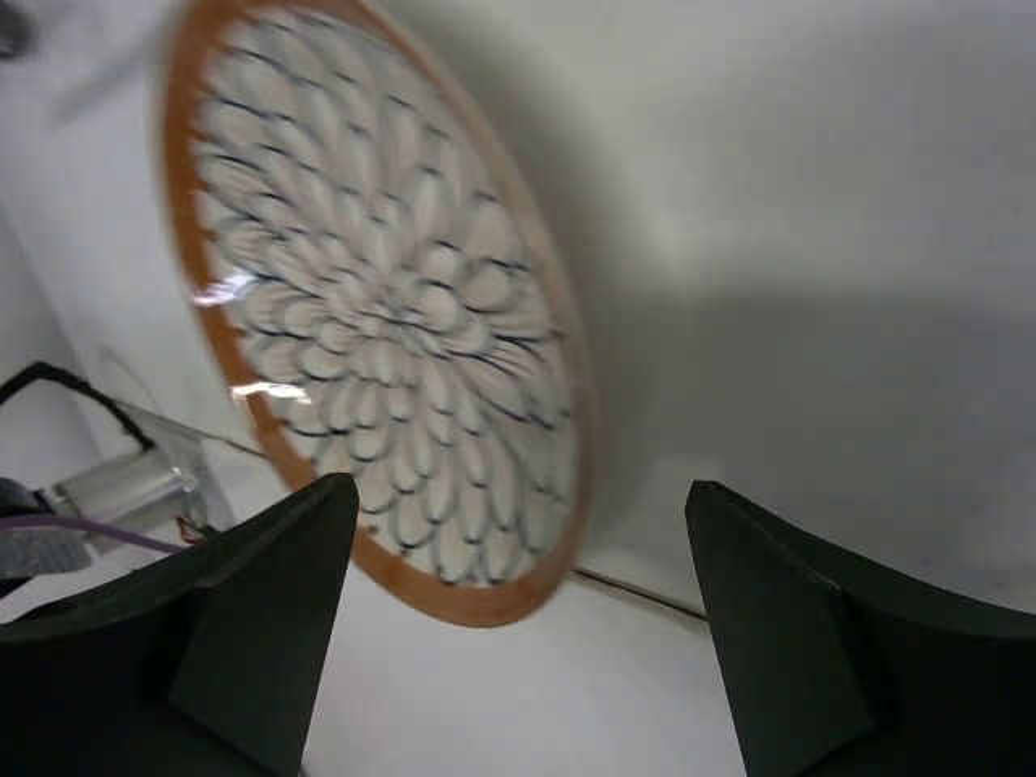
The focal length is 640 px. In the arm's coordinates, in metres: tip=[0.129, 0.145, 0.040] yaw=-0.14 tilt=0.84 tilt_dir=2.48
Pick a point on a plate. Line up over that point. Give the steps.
Plate: pixel (379, 290)
Where the gripper would land: (634, 418)
Error right in the picture: about -0.099 m
Error up in the picture: about 0.019 m
Picture right, in the arm's axes = (cos(yaw), sin(yaw)) = (cos(-0.14), sin(-0.14)) = (0.990, -0.140)
Picture up, in the arm's axes = (-sin(yaw), cos(yaw)) = (0.140, 0.990)
Move = error right * picture right + error up * picture up = -0.099 * (0.990, -0.140) + 0.019 * (0.140, 0.990) = (-0.095, 0.033) m
Target = tip + move = (0.129, 0.145) + (-0.095, 0.033) = (0.034, 0.178) m
Length of the move = sqrt((-0.095)^2 + 0.033^2) = 0.101 m
Lined up before the move (within 0.02 m)? 0.101 >= 0.02, so no
